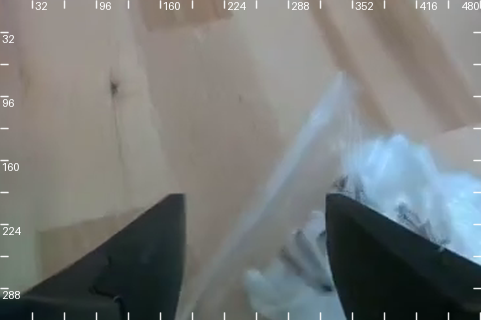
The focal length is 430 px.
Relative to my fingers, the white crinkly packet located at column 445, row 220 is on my right.
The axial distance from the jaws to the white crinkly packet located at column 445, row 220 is 12 millimeters.
